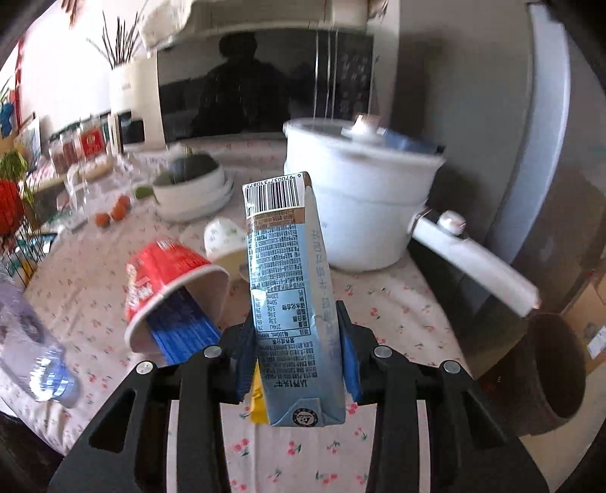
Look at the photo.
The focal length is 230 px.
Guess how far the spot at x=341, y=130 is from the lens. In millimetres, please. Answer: 316 millimetres
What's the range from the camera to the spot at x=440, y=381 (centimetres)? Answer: 6.1 centimetres
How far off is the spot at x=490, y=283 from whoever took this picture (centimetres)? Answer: 20.6 centimetres
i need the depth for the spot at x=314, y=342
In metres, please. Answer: 0.096 metres
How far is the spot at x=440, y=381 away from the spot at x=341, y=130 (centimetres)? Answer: 34.2 centimetres
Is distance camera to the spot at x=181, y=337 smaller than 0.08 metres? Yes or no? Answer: No
